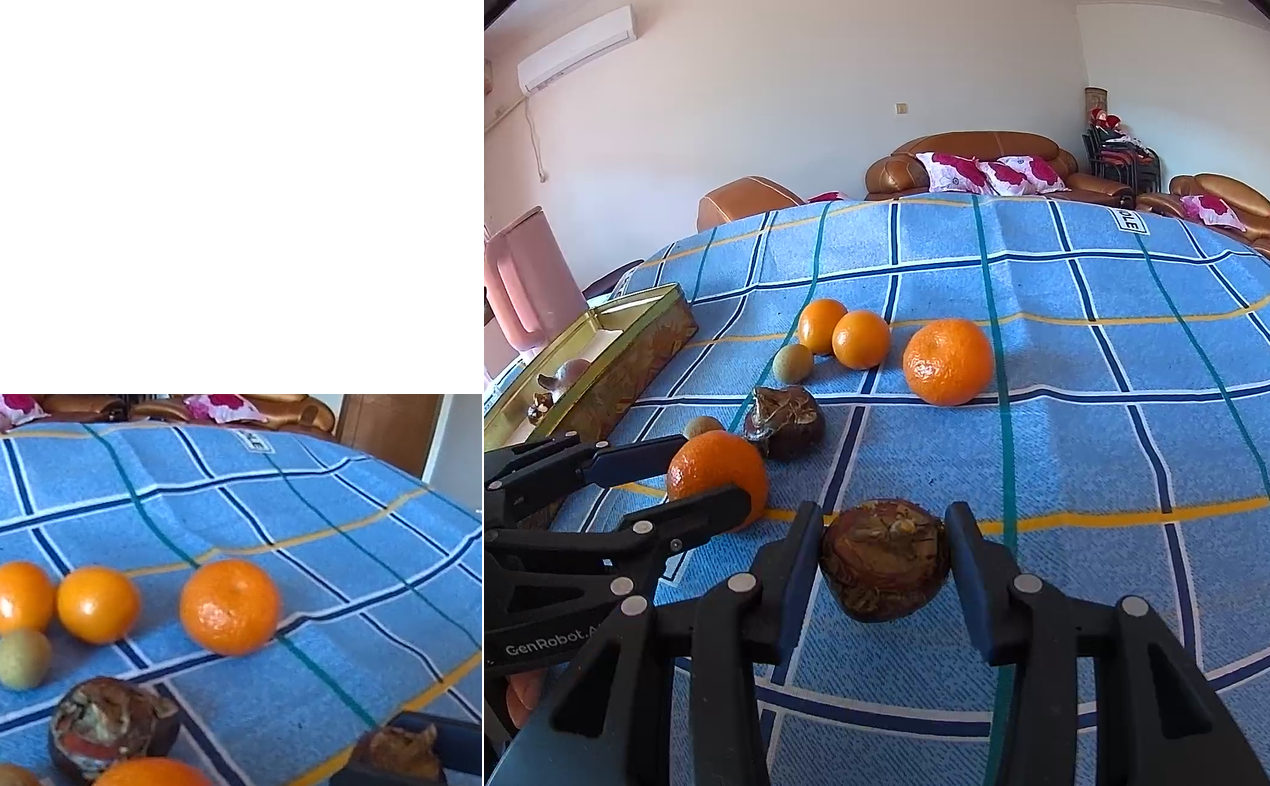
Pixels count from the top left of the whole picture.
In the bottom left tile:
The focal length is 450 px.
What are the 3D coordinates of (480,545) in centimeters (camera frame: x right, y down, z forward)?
(23.3, -5.7, 39.2)

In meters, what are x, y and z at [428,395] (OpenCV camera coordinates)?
(1.854, -1.938, 3.768)

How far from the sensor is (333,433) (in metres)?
3.980

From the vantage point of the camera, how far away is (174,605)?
0.809 ft

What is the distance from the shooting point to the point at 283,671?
0.219 metres

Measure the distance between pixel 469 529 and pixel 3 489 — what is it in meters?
0.406

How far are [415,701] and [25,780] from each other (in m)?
0.193

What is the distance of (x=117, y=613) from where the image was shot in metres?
0.197

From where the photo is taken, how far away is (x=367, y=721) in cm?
20.1

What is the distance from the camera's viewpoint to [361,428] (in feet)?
13.161

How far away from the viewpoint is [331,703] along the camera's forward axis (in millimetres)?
207

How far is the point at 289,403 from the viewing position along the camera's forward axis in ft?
11.691

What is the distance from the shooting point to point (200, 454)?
0.388m

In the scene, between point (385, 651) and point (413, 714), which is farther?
point (385, 651)

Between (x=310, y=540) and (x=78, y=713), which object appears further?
(x=310, y=540)

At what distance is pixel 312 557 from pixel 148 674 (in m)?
0.187

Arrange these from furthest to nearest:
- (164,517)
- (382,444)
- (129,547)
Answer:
(382,444), (164,517), (129,547)

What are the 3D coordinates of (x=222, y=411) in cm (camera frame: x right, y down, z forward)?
(-7.4, -135.4, 322.8)

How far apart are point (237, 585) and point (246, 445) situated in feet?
0.844

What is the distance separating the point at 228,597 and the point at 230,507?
0.168 meters

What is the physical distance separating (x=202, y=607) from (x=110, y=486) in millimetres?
164

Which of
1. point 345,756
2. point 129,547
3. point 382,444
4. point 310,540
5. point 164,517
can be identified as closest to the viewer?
point 345,756
